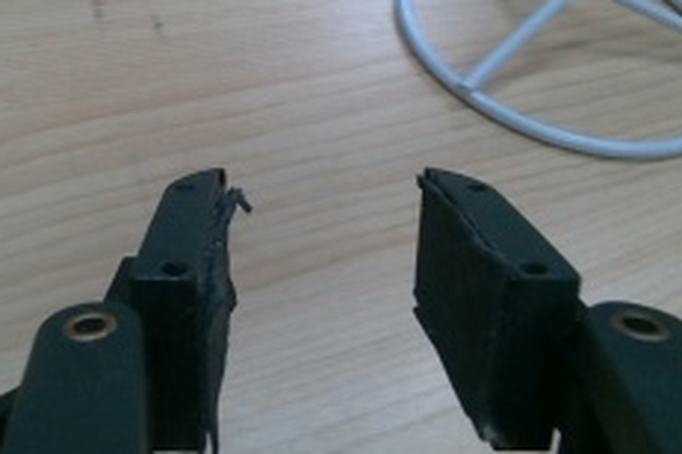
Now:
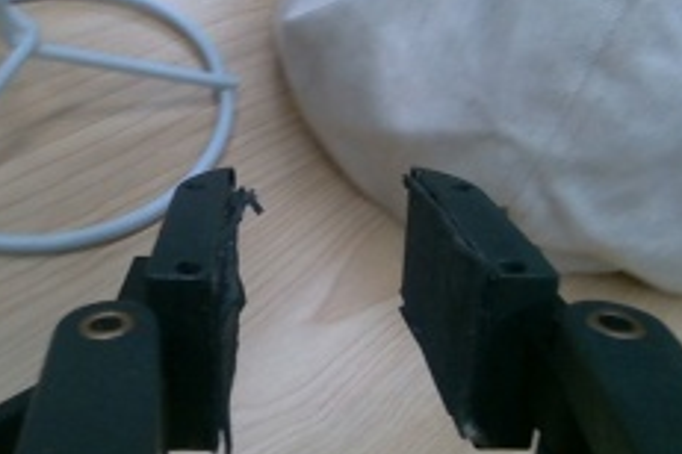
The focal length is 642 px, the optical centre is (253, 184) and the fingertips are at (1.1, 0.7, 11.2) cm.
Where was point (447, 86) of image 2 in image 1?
out of view
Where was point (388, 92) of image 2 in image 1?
out of view
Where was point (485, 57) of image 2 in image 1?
out of view
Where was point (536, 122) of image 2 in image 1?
out of view
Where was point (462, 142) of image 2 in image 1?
out of view
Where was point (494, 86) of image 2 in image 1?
out of view
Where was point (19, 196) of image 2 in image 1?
[556, 103]
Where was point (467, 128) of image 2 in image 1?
out of view
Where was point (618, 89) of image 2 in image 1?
out of view
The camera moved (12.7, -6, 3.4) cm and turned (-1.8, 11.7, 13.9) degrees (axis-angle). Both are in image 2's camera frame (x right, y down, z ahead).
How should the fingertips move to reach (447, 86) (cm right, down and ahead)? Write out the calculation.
Match in image 1: out of view, so can't triangulate
Estimated depth ≈ 19.0 cm
Right of the camera = (x − centre x) × depth ÷ focal length = (447 − 253) × 19.0 ÷ 642 = 5.7 cm
Down from the camera = (y − centre y) × depth ÷ focal length = (86 − 184) × 19.0 ÷ 642 = -2.9 cm
From the fingertips = (right, down, depth) − fingertips = (5.7, -2.9, 19.0) − (1.1, 0.7, 11.2) = (4.6, -3.6, 7.8) cm
Would closing now pinch that exact spot? no
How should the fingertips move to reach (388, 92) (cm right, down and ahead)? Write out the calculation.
Match in image 1: out of view, so can't triangulate
Estimated depth ≈ 19.8 cm
Right of the camera = (x − centre x) × depth ÷ focal length = (388 − 253) × 19.8 ÷ 642 = 4.2 cm
Down from the camera = (y − centre y) × depth ÷ focal length = (92 − 184) × 19.8 ÷ 642 = -2.8 cm
From the fingertips = (right, down, depth) − fingertips = (4.2, -2.8, 19.8) − (1.1, 0.7, 11.2) = (3.1, -3.5, 8.6) cm
Would closing now pinch that exact spot? no
